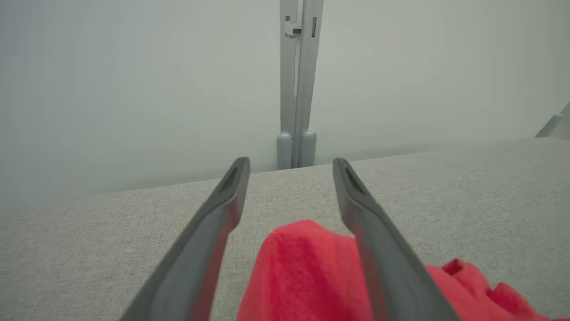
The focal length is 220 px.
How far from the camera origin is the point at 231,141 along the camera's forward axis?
56.0 centimetres

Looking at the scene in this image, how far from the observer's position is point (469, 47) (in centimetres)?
48.9

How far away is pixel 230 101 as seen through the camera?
492 millimetres

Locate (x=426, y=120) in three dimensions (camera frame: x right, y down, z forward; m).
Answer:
(0.401, -0.092, 0.611)

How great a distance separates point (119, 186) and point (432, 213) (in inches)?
28.54

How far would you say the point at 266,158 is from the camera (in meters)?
0.615

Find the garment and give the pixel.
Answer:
(303,271)

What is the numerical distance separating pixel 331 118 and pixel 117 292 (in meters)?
0.514

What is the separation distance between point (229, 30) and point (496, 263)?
19.62 inches

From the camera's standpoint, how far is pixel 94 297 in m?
0.164

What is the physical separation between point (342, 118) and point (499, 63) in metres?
0.420

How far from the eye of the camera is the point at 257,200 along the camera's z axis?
0.832 ft

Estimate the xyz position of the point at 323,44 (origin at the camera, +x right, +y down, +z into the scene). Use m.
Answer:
(0.079, -0.223, 0.444)

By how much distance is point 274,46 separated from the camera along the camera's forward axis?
432 millimetres

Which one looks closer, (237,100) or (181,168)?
(237,100)

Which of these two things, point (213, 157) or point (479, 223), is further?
point (213, 157)

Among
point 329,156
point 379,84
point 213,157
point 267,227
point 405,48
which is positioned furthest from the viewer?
point 329,156

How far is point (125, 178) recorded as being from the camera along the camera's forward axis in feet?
1.911
